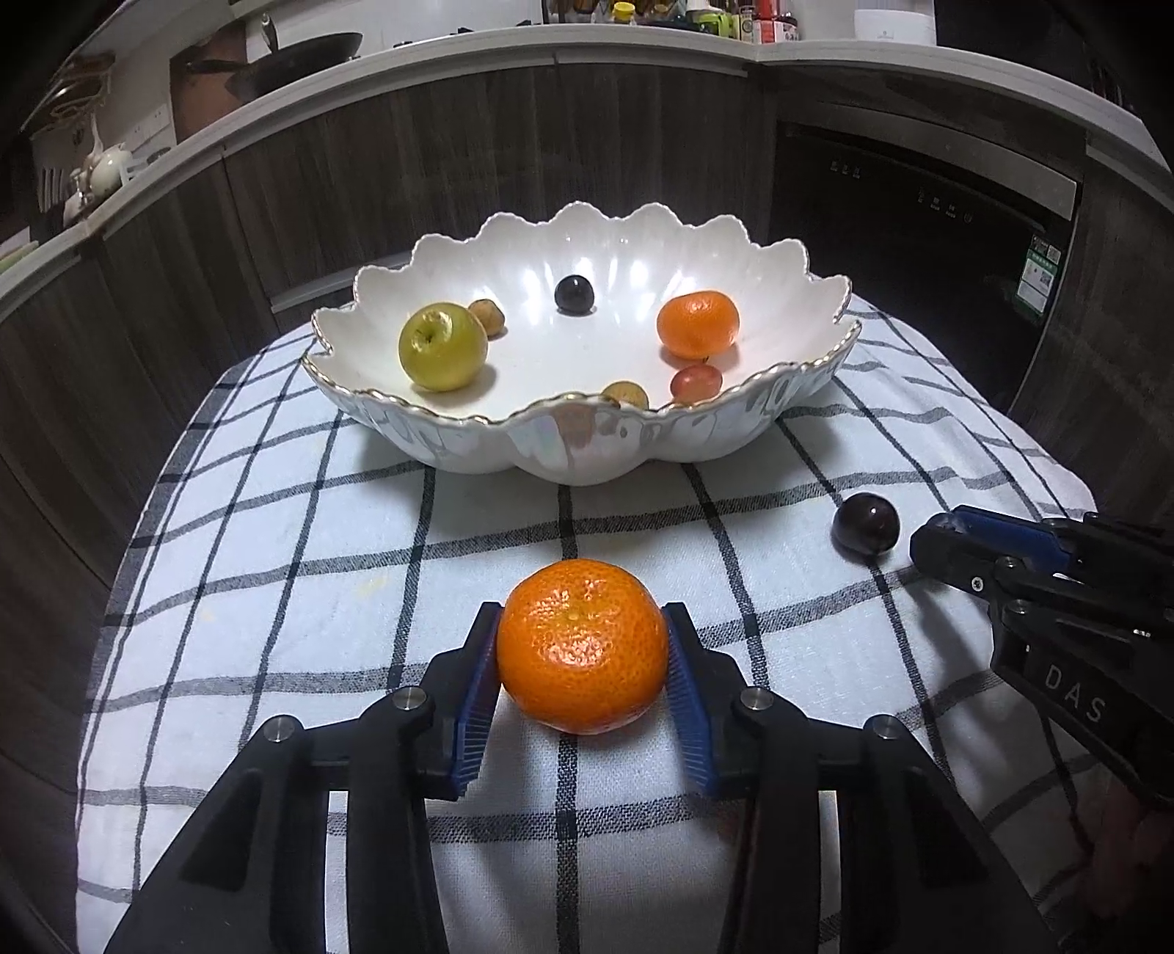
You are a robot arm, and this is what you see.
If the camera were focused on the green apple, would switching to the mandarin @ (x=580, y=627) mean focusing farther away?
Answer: no
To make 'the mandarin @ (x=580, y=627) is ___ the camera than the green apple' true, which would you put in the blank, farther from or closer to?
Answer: closer to
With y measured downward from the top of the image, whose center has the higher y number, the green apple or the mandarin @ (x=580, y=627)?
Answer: the mandarin
